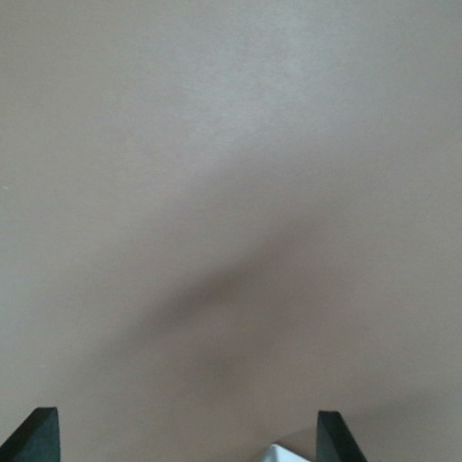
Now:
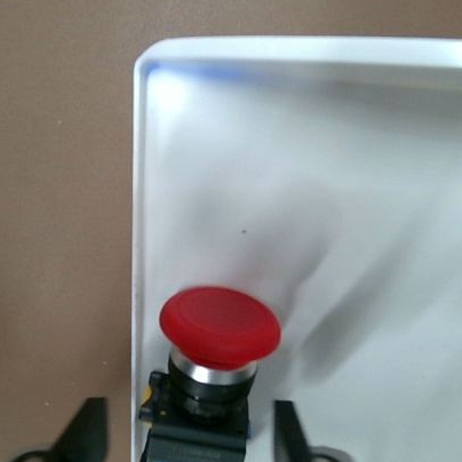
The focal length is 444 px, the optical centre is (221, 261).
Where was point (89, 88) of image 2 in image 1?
[70, 359]
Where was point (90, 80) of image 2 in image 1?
[73, 355]
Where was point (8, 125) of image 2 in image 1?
[9, 355]
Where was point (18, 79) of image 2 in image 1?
[29, 335]
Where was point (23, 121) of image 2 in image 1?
[20, 357]
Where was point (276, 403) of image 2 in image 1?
on the gripper
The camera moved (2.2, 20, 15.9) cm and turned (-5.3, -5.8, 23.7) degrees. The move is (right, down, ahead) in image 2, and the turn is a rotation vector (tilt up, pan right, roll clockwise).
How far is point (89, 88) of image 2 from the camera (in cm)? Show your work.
Match in image 1: (70, 359)
Lens distortion: small
With the camera's turn undone = (70, 359) rotated by (5.3, 5.8, -23.7) degrees = (161, 357)
Disparity in y = 357 - 88 = 269 px
Pixels from centre = 357 - 261 = 96 px
Depth = (focal length * move down - pixels from centre * move ahead) / disparity = (444 * 20 - 96 * 15.9) / 269 = (8880 - 1526.4) / 269 = 7353.6 / 269 = 27.3 cm
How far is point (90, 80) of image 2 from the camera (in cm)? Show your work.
Match in image 1: (73, 355)
Lens distortion: small
With the camera's turn undone = (73, 355) rotated by (5.3, 5.8, -23.7) degrees = (162, 352)
Disparity in y = 352 - 80 = 272 px
Pixels from centre = 352 - 261 = 91 px
Depth = (focal length * move down - pixels from centre * move ahead) / disparity = (444 * 20 - 91 * 15.9) / 272 = (8880 - 1446.9) / 272 = 7433.1 / 272 = 27.3 cm
